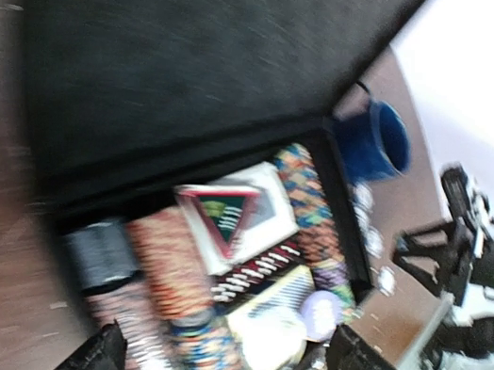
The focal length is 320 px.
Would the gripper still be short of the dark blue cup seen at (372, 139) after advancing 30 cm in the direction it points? No.
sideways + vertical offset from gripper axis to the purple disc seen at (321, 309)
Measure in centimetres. Aligning the claw with the purple disc seen at (321, 309) in the tool frame takes 8.5 cm right and 12.6 cm down.
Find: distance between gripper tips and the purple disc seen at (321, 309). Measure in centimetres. Around 19.8 cm to the purple disc seen at (321, 309).
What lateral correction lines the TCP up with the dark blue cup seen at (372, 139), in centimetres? Should be 14.8 cm right.
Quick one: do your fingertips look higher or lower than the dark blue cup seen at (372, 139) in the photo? In the photo, the fingertips appear lower than the dark blue cup seen at (372, 139).
